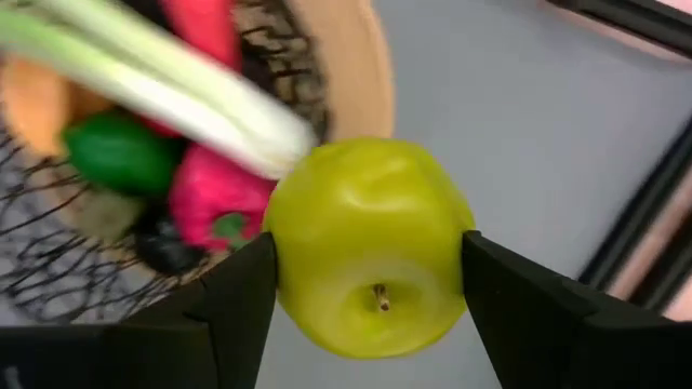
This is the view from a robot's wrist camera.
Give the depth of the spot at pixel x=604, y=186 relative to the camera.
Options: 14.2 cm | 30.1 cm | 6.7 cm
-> 30.1 cm
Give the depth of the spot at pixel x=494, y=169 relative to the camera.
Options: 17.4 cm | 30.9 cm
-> 30.9 cm
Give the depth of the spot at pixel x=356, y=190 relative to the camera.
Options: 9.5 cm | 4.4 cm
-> 9.5 cm
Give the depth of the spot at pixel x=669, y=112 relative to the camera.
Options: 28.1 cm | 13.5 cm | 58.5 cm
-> 28.1 cm
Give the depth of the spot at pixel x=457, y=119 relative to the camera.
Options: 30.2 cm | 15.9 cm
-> 30.2 cm
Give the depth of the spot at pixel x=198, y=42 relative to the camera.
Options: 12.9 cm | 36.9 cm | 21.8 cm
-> 21.8 cm
